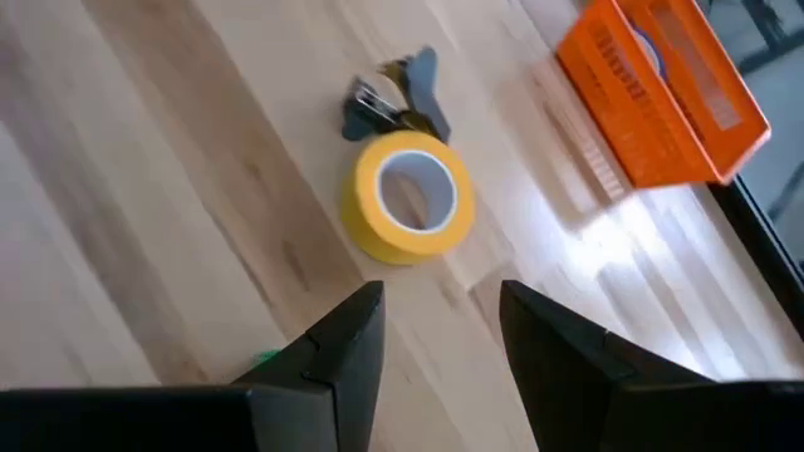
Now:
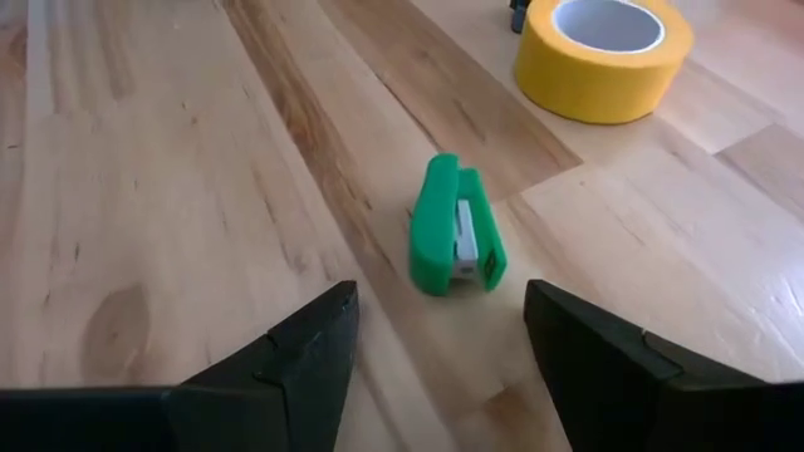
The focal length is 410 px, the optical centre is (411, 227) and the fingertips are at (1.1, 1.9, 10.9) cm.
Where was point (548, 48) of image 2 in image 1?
[362, 215]
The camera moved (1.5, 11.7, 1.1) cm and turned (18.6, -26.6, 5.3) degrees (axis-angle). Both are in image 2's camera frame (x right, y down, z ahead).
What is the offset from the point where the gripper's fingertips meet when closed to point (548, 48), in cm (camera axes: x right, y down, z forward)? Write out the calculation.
Same point in image 1: (362, 215)
Lens distortion: small
Corrected for the turn = (362, 215) rotated by (-18.6, 26.6, -5.3) degrees = (568, 353)
Parallax in y = 353 − 48 = 305 px
Pixels from centre = 353 − 227 = 126 px
Depth = (focal length × move down − pixels from centre × move ahead) ÷ parallax = (410 × 11.7 − 126 × 1.1) ÷ 305 = (4797 − 138.6) ÷ 305 = 4658.4 ÷ 305 = 15.3 cm
Right of the camera = (x − centre x) × depth ÷ focal length = (548 − 411) × 15.3 ÷ 410 = 5.1 cm
Down from the camera = (y − centre y) × depth ÷ focal length = (48 − 227) × 15.3 ÷ 410 = -6.7 cm
Offset = (right, down, depth) − fingertips = (5.1, -6.7, 15.3) − (1.1, 1.9, 10.9) = (4.0, -8.6, 4.4) cm
Would the fingertips close on that exact spot? no
